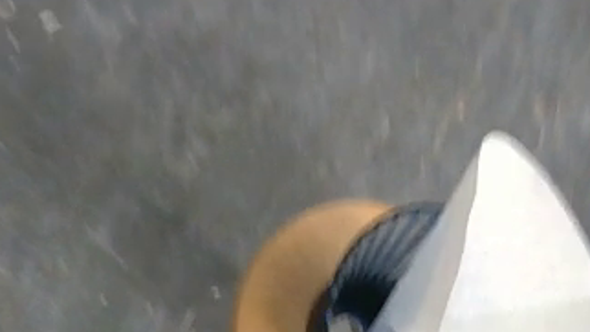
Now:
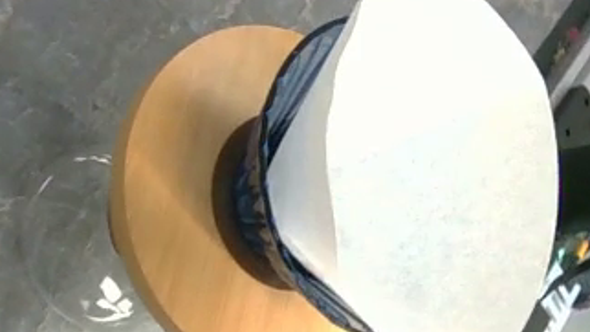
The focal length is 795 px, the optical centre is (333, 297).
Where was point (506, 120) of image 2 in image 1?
[550, 268]
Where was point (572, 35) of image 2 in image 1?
out of view
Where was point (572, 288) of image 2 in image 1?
out of view
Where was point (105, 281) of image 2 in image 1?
out of view
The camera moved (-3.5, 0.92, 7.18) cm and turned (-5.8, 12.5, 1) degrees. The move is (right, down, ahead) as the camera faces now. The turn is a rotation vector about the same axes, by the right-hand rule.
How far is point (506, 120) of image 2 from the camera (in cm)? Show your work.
In image 1: (550, 268)
Lens distortion: small
Without the rotation = (550, 268) rotated by (5.8, -12.5, -1) degrees = (371, 187)
Shift in x = 371 - 506 = -135 px
Pixels from centre = 371 - 333 = 38 px
Depth = (focal length * move right - pixels from centre * move ahead) / shift = (795 * (-3.5) - 38 * 7.18) / (-135) = (-2782.5 - 272.84) / (-135) = -3055.34 / (-135) = 22.6 cm
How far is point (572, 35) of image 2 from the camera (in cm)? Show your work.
In image 1: out of view, so can't triangulate
Estimated depth ≈ 64.7 cm
